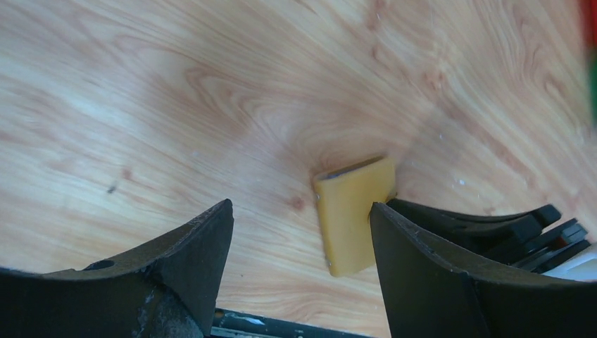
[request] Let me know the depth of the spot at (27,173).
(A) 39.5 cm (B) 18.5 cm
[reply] (B)
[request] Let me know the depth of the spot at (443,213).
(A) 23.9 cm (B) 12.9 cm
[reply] (A)
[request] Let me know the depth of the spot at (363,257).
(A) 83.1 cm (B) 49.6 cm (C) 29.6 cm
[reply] (C)
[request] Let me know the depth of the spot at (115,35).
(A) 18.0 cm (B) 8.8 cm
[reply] (A)
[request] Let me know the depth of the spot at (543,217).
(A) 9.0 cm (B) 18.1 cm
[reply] (B)
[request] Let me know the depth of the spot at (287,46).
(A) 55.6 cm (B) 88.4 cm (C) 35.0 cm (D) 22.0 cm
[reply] (D)
